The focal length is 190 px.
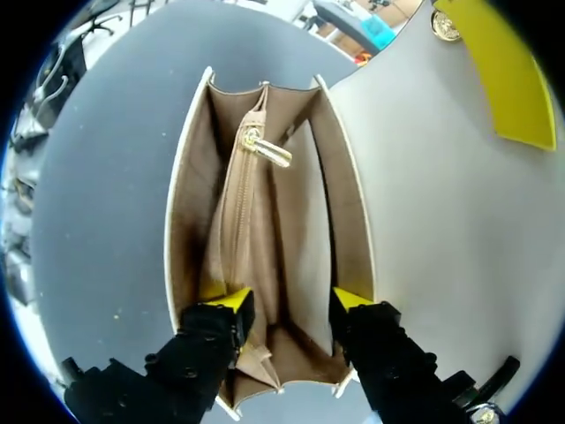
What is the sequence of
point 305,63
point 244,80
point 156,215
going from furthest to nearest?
point 305,63 → point 244,80 → point 156,215

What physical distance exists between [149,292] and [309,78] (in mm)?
398

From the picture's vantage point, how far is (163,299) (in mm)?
136

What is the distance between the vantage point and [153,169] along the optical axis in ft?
0.464

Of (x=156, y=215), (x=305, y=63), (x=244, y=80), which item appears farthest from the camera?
(x=305, y=63)

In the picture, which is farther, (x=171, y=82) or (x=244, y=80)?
(x=244, y=80)

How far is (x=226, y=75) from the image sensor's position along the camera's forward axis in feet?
0.619

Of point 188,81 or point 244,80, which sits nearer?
point 188,81

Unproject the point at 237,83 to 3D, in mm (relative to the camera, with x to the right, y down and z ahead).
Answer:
(-74, -184, 197)

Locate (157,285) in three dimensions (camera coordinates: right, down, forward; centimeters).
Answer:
(-12.6, 6.2, 13.4)

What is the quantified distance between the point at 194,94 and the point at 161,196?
131 millimetres

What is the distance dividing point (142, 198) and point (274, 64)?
0.285 m

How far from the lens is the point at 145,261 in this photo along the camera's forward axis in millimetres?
131

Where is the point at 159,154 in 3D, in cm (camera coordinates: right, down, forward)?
(-13.3, -6.6, 14.5)

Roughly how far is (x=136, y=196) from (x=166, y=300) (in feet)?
0.338

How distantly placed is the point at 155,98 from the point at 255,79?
144mm

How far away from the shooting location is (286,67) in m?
0.248

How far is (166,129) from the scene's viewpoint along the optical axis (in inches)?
5.85

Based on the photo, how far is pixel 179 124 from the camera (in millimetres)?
157

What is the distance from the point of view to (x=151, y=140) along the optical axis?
0.458 ft

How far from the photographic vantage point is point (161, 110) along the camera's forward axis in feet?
0.472

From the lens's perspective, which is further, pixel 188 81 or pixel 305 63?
pixel 305 63

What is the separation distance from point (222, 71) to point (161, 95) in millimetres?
93
